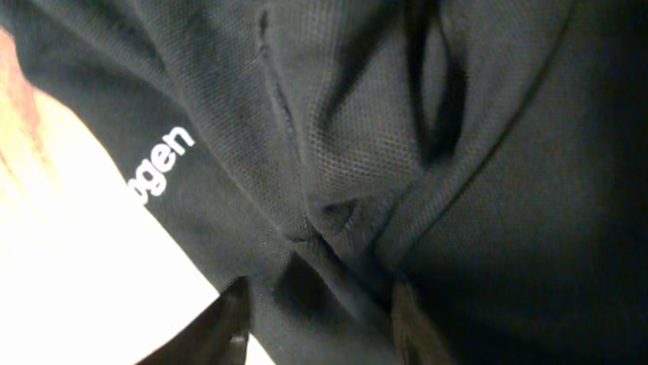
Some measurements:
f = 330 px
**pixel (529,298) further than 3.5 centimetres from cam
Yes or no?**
yes

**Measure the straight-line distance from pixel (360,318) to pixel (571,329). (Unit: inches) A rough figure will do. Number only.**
2

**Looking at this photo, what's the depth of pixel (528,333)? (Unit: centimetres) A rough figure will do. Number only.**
8

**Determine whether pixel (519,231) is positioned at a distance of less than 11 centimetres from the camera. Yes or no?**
yes

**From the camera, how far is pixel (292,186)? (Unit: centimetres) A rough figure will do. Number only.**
9

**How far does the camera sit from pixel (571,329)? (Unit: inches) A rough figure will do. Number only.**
3

